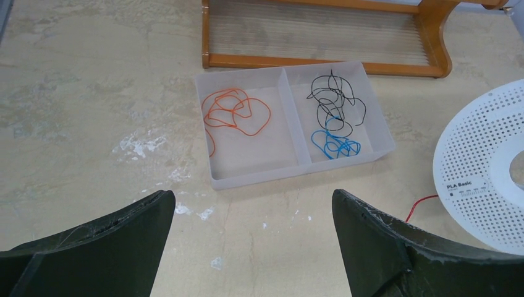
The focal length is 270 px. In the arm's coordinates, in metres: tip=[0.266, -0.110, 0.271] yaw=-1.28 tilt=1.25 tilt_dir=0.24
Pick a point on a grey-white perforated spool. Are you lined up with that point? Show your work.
Grey-white perforated spool: at (481, 142)
Going straight down, the gripper lands at: (230, 239)
Gap right in the image ≈ 0.272 m
Gap up in the image ≈ 0.096 m
Image right, in the arm's axes = (cos(yaw), sin(yaw)) = (cos(-1.28), sin(-1.28)) = (0.287, -0.958)
Image up, in the arm's axes = (-sin(yaw), cos(yaw)) = (0.958, 0.287)
Move = gap right × image right + gap up × image up = 0.272 × (0.287, -0.958) + 0.096 × (0.958, 0.287) = (0.170, -0.233) m
Goal = tip + move = (0.266, -0.110) + (0.170, -0.233) = (0.436, -0.343) m
Length of the move = √(0.170² + (-0.233)²) = 0.288 m
Lined up (within 0.02 m)? 0.288 ≥ 0.02, so no
